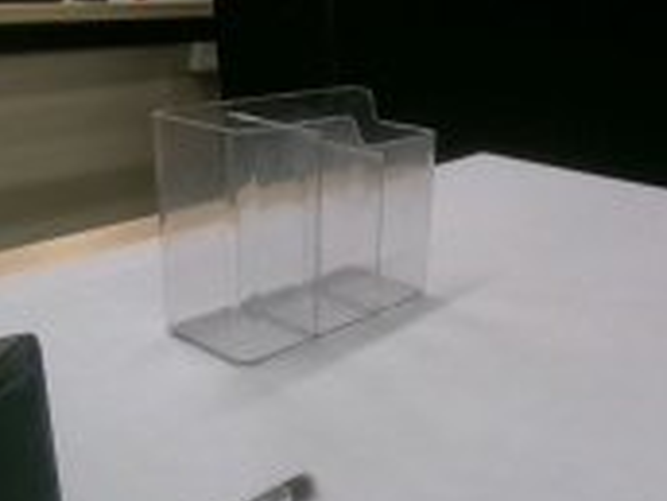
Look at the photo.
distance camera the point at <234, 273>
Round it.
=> Maybe 35 centimeters.
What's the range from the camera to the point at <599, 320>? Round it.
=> Approximately 41 centimeters.
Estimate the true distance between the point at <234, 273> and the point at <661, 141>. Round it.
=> Roughly 79 centimeters in a straight line.
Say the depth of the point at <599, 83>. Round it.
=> Depth: 105 centimeters.
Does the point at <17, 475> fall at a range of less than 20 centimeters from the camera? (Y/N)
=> Y.
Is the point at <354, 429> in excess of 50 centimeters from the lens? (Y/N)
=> N.
